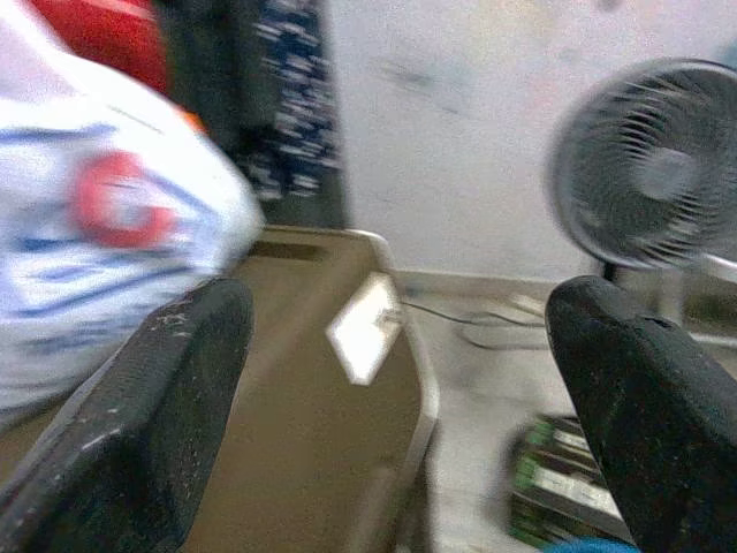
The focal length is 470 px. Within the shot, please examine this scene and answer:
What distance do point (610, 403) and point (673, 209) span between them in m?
0.639

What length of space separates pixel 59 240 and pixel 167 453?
0.254m

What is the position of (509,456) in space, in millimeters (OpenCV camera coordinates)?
(300, 386, 1011)

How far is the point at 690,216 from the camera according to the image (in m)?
0.599

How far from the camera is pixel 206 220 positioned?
1.140 ft

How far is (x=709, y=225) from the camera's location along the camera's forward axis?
59.7 cm

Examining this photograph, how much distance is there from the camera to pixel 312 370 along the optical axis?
0.311m

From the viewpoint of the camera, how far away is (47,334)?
0.831 feet

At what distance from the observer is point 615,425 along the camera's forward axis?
0.075 metres

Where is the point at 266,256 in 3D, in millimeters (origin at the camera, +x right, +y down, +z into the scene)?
(-95, -20, 426)

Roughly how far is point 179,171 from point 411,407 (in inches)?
11.07

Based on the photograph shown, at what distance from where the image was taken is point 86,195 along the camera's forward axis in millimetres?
263

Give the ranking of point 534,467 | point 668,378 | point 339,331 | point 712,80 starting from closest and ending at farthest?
point 668,378, point 339,331, point 712,80, point 534,467

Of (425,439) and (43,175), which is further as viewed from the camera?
(425,439)

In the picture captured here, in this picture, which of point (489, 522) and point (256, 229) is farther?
point (489, 522)

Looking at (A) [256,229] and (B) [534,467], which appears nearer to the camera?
(A) [256,229]

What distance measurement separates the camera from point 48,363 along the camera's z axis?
258 millimetres

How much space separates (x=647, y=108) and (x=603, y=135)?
56 mm

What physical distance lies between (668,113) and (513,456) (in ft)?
2.408

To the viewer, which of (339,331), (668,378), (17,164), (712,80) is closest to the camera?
(668,378)

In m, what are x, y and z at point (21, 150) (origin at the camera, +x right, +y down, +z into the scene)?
(-0.184, -0.067, 0.245)

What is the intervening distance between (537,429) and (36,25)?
35.97 inches

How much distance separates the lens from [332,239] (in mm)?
418
